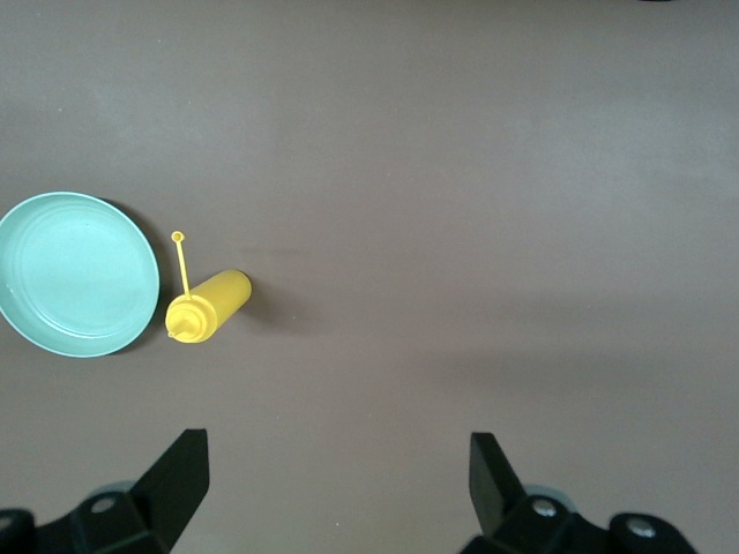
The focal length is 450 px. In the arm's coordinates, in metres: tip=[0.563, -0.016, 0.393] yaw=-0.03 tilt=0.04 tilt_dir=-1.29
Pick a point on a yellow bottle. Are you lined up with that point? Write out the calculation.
Yellow bottle: pixel (196, 314)
Spot straight below the gripper: (356, 278)
Gap right in the image ≈ -0.144 m
Gap up in the image ≈ -0.008 m
Image right, in the arm's axes = (cos(yaw), sin(yaw)) = (cos(-0.03), sin(-0.03)) = (1.000, -0.030)
Image up, in the arm's axes = (-sin(yaw), cos(yaw)) = (0.030, 1.000)
Move = gap right × image right + gap up × image up = -0.144 × (1.000, -0.030) + (-0.008) × (0.030, 1.000) = (-0.144, -0.004) m
Target = tip + move = (0.563, -0.016) + (-0.144, -0.004) = (0.419, -0.020) m
Length of the move = √((-0.144)² + (-0.004)²) = 0.144 m
Lined up (within 0.02 m)? 0.144 ≥ 0.02, so no
